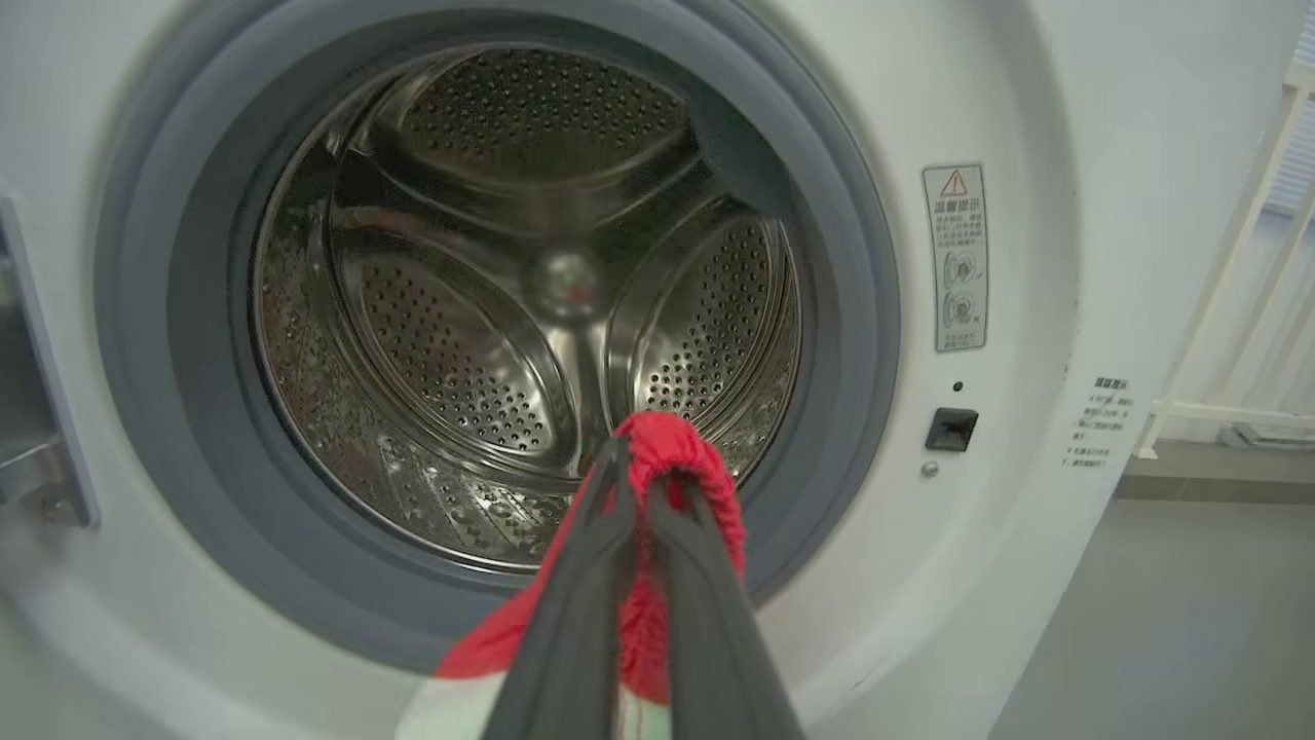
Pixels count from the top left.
A straight line from the washing machine at (1028,102) to the short Chinese heading at (955,208) would be 43 mm long.
The range from the camera to the short Chinese heading at (955,208) is 197 mm.
The physical length of the grey warning label at (955,256) comes to roughly 79 mm.
The washing machine at (1028,102) is at a depth of 178 mm.
